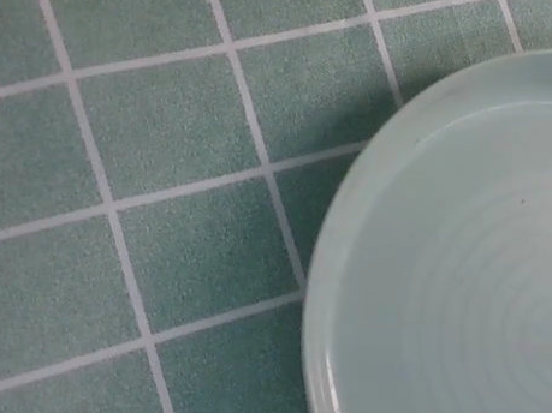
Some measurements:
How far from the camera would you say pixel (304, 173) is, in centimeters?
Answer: 33.9cm
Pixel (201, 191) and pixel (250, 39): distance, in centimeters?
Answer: 5.1cm
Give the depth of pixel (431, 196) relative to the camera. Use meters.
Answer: 0.343m
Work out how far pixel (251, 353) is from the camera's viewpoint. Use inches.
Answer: 12.8in
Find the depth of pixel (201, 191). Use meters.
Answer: 0.330m
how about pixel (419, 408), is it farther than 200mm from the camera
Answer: Yes
